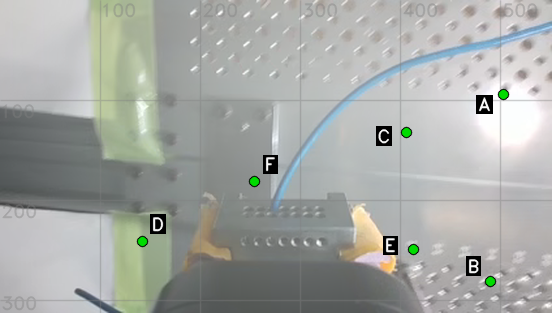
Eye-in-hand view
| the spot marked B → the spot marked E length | 6 centimetres |
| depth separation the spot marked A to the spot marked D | 6 centimetres |
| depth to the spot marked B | 30 centimetres |
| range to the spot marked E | 30 centimetres |
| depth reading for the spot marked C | 29 centimetres |
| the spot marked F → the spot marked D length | 11 centimetres |
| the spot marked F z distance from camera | 30 centimetres |
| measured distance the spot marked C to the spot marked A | 7 centimetres |
